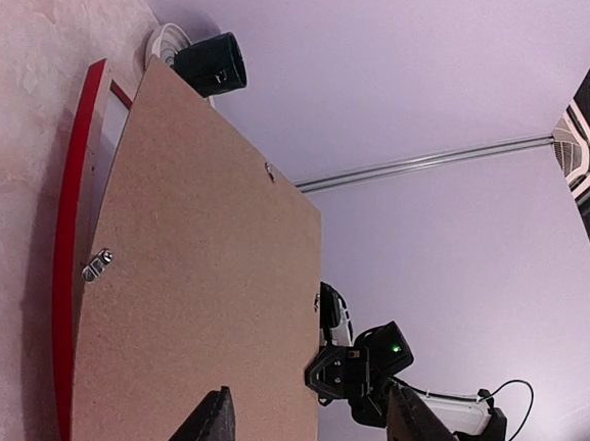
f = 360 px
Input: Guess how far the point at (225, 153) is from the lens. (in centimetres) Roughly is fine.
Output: 31 centimetres
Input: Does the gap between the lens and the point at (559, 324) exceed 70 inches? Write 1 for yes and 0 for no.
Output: 0
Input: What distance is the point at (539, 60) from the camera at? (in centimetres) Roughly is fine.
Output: 64 centimetres
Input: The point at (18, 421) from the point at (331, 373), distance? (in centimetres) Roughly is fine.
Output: 33 centimetres
